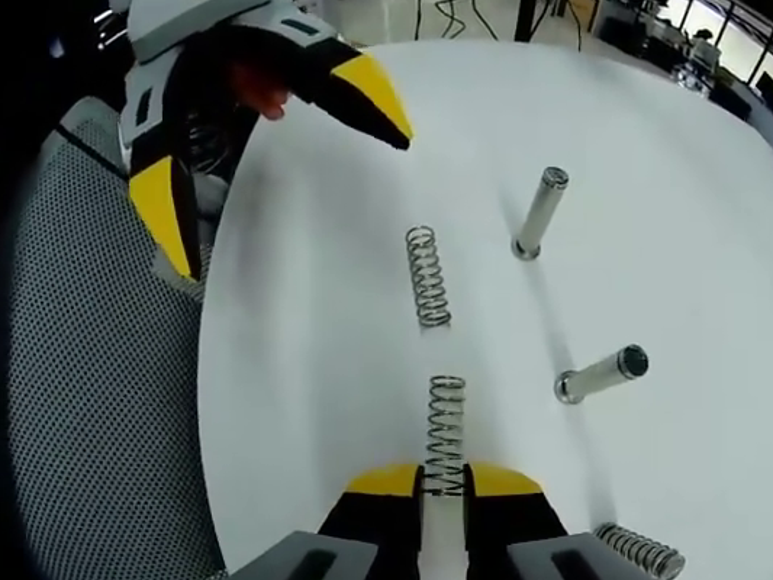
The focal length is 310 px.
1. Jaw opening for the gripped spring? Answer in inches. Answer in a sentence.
I'd put it at 0.6 inches.
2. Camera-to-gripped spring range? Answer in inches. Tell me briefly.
Looks like 5.4 inches.
